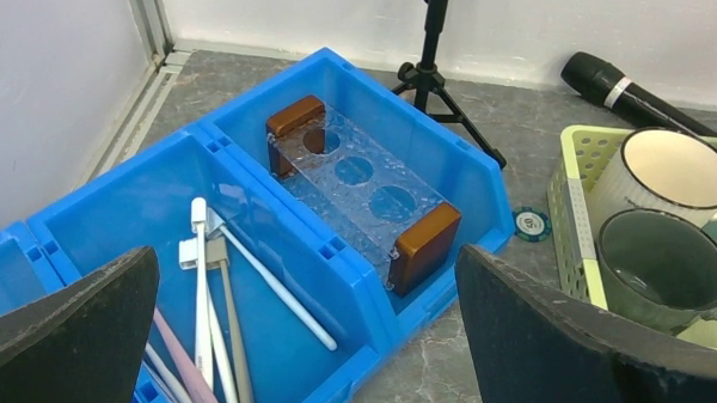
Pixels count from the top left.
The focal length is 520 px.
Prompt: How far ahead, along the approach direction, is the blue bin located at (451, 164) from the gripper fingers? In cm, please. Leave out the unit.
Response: 21.2

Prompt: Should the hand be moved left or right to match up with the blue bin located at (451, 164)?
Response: right

